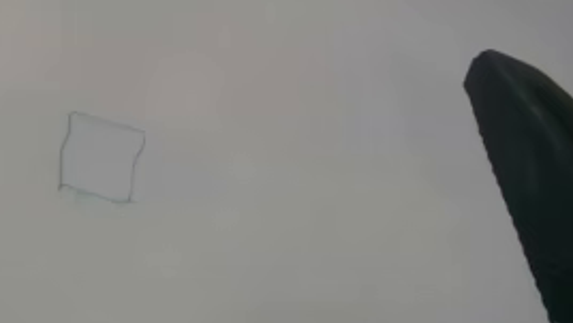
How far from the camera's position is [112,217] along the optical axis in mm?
428

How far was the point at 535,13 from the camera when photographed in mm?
510

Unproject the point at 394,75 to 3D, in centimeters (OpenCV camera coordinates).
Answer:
(7.0, -5.8, 48.1)

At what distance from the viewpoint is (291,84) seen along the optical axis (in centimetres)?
46.5

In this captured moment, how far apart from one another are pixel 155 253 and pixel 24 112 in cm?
12.2

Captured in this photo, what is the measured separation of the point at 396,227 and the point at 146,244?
16.0cm

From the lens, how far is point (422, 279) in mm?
468

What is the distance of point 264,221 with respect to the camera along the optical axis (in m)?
0.450

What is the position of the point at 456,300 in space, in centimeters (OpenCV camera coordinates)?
(10.3, 8.6, 47.1)

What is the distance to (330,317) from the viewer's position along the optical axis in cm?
45.2

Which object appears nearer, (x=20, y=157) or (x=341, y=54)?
(x=20, y=157)

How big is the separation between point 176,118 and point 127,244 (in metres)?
0.086

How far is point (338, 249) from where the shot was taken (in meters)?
0.458

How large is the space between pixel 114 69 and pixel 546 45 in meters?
0.295

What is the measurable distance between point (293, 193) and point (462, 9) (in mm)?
175

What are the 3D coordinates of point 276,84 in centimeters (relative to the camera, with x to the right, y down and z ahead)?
(-0.8, -5.1, 46.3)

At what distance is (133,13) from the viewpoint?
1.464ft

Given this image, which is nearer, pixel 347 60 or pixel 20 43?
pixel 20 43

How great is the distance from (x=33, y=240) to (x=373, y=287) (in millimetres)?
214

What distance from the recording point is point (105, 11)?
1.451 ft
